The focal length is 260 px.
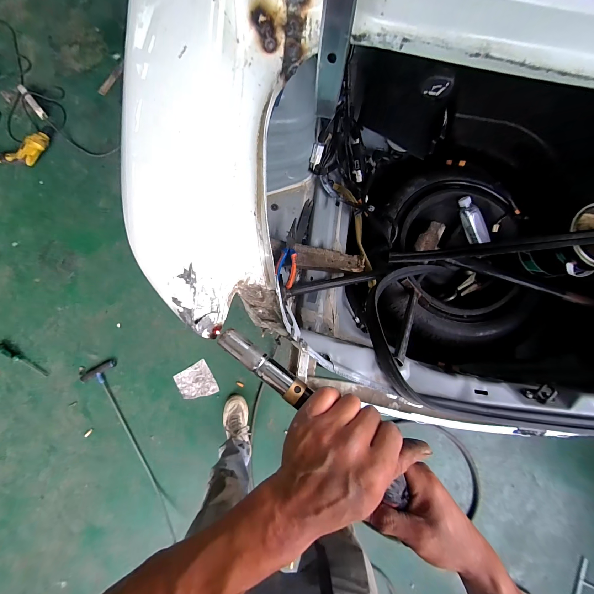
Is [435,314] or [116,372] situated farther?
[116,372]

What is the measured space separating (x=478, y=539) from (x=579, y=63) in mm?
448

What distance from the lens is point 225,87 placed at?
0.806ft

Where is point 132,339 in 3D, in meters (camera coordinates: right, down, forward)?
(-0.745, 0.194, 1.192)

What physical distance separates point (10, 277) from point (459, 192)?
190.9 centimetres

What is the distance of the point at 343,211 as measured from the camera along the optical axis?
0.815 m

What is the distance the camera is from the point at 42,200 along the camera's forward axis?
1293mm

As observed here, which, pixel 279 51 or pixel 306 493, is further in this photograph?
pixel 279 51

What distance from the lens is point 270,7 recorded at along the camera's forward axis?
235mm

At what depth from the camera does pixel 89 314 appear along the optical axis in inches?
48.01

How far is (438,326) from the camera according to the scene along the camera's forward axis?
74.4cm

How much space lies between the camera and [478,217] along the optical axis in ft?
2.740

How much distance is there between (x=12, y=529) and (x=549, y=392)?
1.961m

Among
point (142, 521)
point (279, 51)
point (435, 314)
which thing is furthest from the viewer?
point (142, 521)

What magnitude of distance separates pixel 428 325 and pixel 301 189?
0.547m

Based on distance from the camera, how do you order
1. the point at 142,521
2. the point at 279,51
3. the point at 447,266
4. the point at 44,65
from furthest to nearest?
1. the point at 44,65
2. the point at 142,521
3. the point at 447,266
4. the point at 279,51

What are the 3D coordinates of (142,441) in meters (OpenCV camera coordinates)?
(-0.670, 0.628, 1.140)

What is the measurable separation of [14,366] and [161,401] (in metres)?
0.677

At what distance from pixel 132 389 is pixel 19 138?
1.377m

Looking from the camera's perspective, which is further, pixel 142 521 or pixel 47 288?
pixel 47 288

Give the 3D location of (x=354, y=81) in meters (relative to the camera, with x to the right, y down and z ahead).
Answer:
(0.197, -0.739, 0.904)

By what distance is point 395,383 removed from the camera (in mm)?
499

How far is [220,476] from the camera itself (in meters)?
0.734
